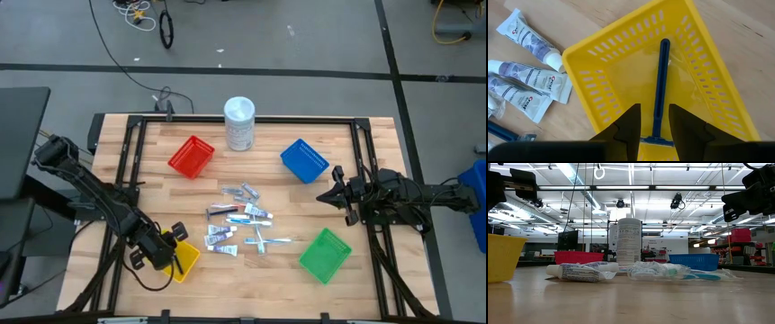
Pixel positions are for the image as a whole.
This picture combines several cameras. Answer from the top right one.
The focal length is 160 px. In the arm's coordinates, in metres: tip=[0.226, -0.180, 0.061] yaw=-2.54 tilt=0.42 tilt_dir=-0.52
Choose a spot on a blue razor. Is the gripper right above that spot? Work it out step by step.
Blue razor: pixel (660, 84)
Where the gripper would land: (661, 104)
Gap right in the image ~ -0.001 m
Gap up in the image ~ 0.021 m
Image right, in the arm's axes = (cos(yaw), sin(yaw)) = (cos(-2.54), sin(-2.54)) = (-0.824, -0.566)
Image up, in the arm's axes = (-sin(yaw), cos(yaw)) = (0.566, -0.824)
Move = gap right * image right + gap up * image up = -0.001 * (-0.824, -0.566) + 0.021 * (0.566, -0.824) = (0.013, -0.017) m
New position = tip + move = (0.226, -0.180) + (0.013, -0.017) = (0.239, -0.197) m
Length of the move = sqrt(0.013**2 + (-0.017)**2) = 0.021 m
Lined up (within 0.02 m)? 0.021 >= 0.02, so no
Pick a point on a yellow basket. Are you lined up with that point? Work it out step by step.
Yellow basket: pixel (583, 50)
Where the gripper would land: (661, 104)
Gap right in the image ~ -0.063 m
Gap up in the image ~ 0.049 m
Image right, in the arm's axes = (cos(yaw), sin(yaw)) = (cos(-2.54), sin(-2.54)) = (-0.824, -0.566)
Image up, in the arm's axes = (-sin(yaw), cos(yaw)) = (0.566, -0.824)
Move = gap right * image right + gap up * image up = -0.063 * (-0.824, -0.566) + 0.049 * (0.566, -0.824) = (0.080, -0.005) m
New position = tip + move = (0.226, -0.180) + (0.080, -0.005) = (0.306, -0.185) m
Length of the move = sqrt(0.080**2 + (-0.005)**2) = 0.080 m
Lined up (within 0.02 m)? 0.080 >= 0.02, so no
